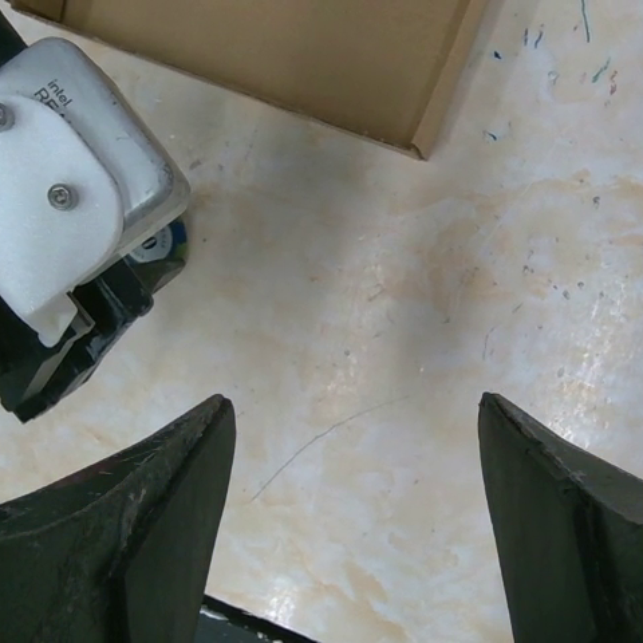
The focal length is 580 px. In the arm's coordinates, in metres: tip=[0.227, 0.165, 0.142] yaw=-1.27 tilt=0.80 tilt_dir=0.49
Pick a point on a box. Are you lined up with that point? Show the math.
Box: at (348, 60)
Spot straight below the gripper: (411, 344)
Error right in the image ≈ -0.029 m
Error up in the image ≈ 0.129 m
Image right, in the arm's axes = (cos(yaw), sin(yaw)) = (cos(-1.27), sin(-1.27)) = (0.296, -0.955)
Image up, in the arm's axes = (-sin(yaw), cos(yaw)) = (0.955, 0.296)
Move = error right × image right + error up × image up = -0.029 × (0.296, -0.955) + 0.129 × (0.955, 0.296) = (0.115, 0.066) m
New position = tip + move = (0.227, 0.165) + (0.115, 0.066) = (0.342, 0.231) m
Length of the move = √(0.115² + 0.066²) = 0.133 m
Lined up (within 0.02 m)? 0.133 ≥ 0.02, so no
